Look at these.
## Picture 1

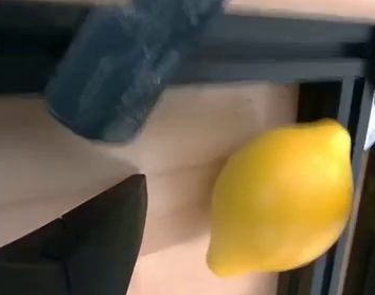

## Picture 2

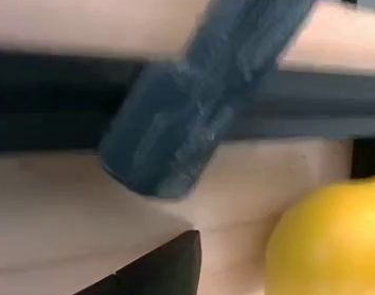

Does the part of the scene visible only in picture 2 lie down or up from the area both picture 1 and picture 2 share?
up
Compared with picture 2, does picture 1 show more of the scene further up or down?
down
